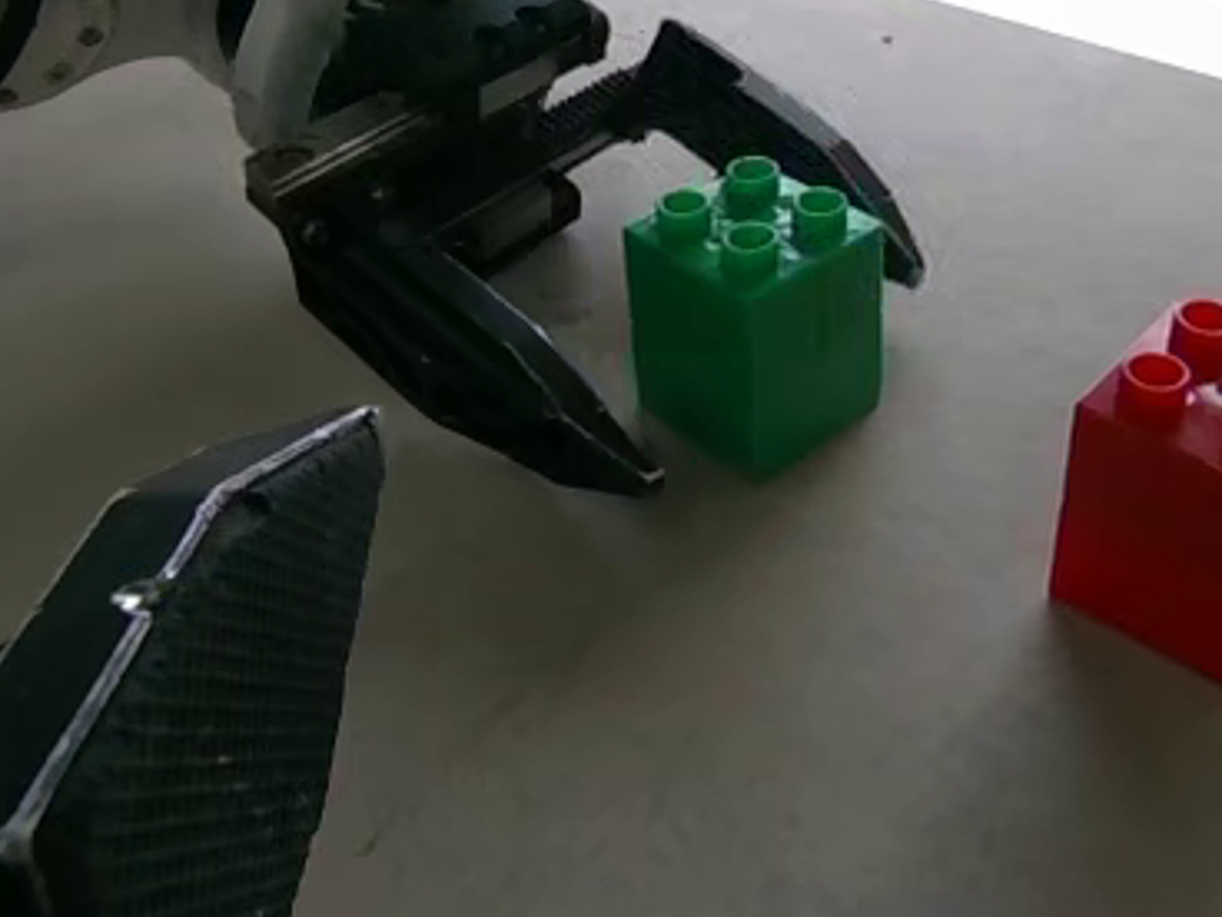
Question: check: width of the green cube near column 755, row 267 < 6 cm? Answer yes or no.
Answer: yes

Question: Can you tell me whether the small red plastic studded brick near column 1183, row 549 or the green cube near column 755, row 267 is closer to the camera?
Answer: the small red plastic studded brick

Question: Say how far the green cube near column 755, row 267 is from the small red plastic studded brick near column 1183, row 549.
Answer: around 78 mm

